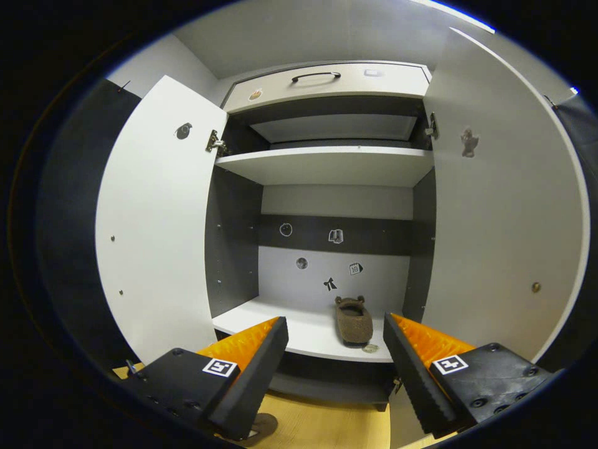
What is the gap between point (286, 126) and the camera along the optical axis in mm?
559

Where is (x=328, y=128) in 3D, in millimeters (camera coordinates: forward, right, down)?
(552, 80, -342)

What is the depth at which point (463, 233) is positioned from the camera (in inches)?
7.26

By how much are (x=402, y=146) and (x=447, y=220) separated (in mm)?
453

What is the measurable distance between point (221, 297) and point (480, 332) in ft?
1.81

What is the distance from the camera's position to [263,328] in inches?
4.91

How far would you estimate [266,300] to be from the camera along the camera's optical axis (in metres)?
0.64

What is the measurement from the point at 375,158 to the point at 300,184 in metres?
0.35

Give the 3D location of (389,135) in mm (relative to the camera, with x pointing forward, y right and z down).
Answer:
(533, 277, -332)

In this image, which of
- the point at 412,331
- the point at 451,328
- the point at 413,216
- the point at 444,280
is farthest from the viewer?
the point at 413,216

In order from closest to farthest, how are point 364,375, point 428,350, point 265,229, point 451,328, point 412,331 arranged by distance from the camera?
1. point 428,350
2. point 412,331
3. point 451,328
4. point 364,375
5. point 265,229

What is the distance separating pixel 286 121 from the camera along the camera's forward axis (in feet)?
1.70

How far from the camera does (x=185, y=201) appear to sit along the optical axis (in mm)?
371

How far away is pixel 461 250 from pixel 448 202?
0.292 feet

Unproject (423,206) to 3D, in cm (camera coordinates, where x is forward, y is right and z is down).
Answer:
(41.5, 30.3, -5.4)

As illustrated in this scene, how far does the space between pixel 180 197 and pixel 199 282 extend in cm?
21.7

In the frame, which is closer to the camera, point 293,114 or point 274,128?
point 293,114

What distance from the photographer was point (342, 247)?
0.60m

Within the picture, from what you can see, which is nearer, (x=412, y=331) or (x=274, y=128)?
(x=412, y=331)

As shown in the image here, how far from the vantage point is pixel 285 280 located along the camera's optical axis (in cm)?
65.9

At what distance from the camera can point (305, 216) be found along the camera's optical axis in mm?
653

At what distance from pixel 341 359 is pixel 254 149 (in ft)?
2.29

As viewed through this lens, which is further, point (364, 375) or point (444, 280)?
point (364, 375)
